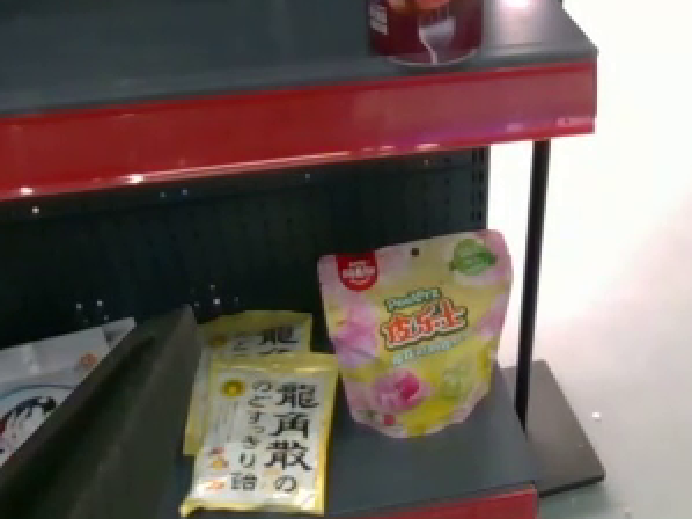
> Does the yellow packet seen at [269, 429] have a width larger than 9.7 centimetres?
yes
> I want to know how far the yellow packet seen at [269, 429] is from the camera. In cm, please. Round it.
77 centimetres
